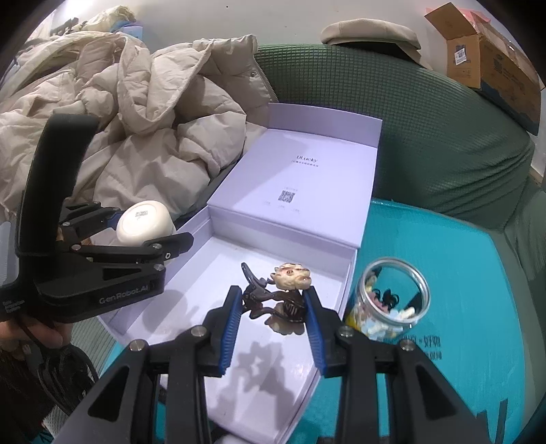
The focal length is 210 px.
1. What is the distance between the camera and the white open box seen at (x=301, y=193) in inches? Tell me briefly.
That's 11.2 inches.
